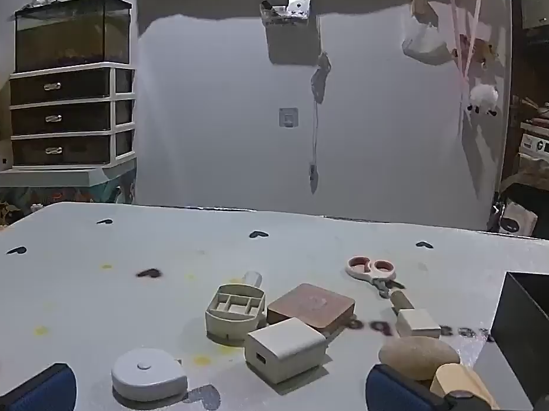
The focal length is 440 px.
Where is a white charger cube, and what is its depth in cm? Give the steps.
Pixel: (285, 350)
Edge pixels: (248, 363), (324, 335)
Span in the image = sqrt((324 - 248)^2 + (363 - 335)^2) = 81 px
Real span ≈ 6.5 cm
Depth = focal length * real span / span in the image = 440 * 6.5 / 81 = 35.3 cm
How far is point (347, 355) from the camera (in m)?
0.370
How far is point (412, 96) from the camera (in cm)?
110.8
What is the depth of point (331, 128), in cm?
120.3
